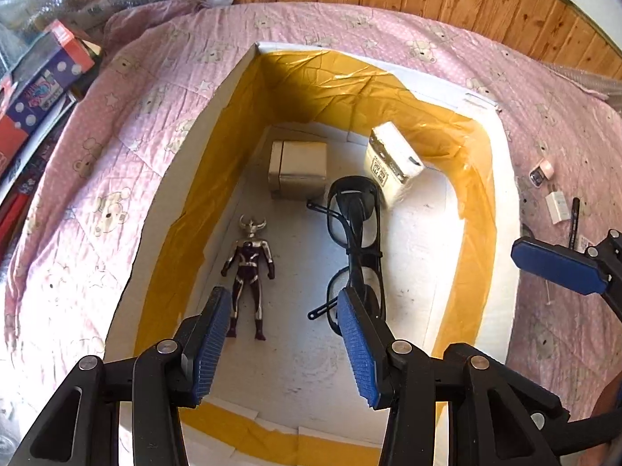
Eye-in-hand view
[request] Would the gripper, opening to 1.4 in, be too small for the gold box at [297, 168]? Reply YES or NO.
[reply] YES
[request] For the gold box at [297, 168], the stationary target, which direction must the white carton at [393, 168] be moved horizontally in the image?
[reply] Left
